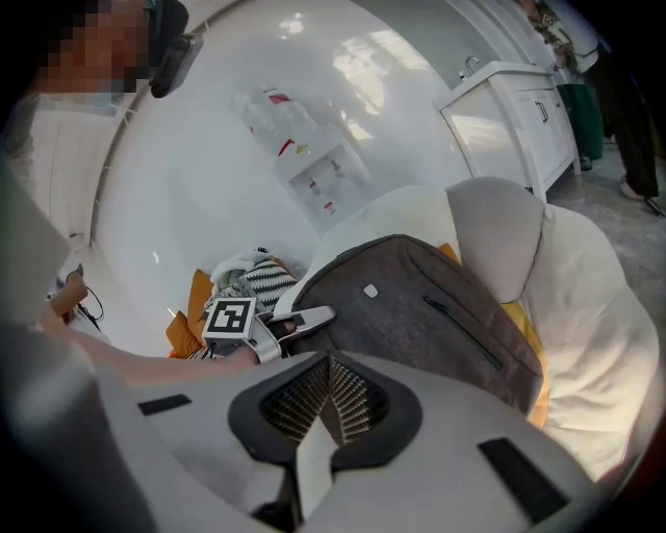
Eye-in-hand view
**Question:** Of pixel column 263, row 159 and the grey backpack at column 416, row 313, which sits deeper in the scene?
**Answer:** Pixel column 263, row 159 is the more distant one.

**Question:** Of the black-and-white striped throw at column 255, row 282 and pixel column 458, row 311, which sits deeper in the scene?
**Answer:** The black-and-white striped throw at column 255, row 282 is the more distant one.

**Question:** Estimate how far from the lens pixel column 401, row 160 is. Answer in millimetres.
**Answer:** About 747 mm.

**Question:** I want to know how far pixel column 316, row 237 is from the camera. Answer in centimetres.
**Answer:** It's 92.6 cm away.

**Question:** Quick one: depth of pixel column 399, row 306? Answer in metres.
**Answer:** Maybe 0.248 m.

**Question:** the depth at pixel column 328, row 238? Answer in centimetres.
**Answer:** Roughly 48.8 cm.

